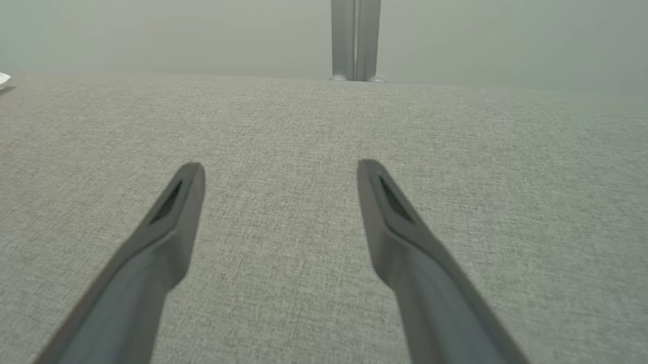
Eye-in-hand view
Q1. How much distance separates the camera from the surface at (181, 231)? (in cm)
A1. Depth: 8.2 cm.

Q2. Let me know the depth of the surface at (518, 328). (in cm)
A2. Roughly 16.4 cm.

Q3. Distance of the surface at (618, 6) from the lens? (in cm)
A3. I'd estimate 52.5 cm.

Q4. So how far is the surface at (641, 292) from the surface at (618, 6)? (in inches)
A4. Estimated: 20.2 in.

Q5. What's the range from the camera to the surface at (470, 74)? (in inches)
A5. That's 24.5 in.

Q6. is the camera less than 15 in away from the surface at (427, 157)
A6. yes

